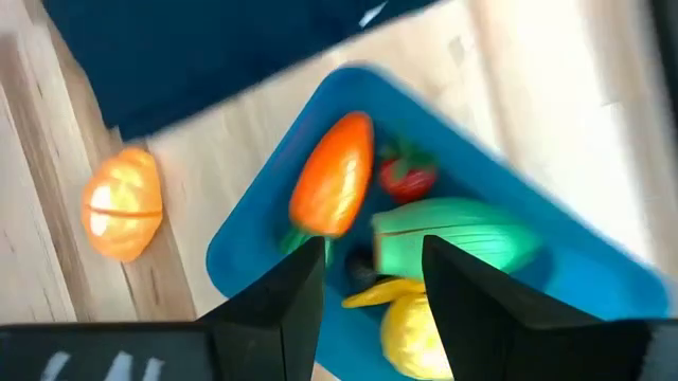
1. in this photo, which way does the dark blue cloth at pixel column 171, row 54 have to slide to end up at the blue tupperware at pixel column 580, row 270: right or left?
Right
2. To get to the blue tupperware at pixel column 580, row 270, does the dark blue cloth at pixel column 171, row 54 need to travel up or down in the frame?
Down
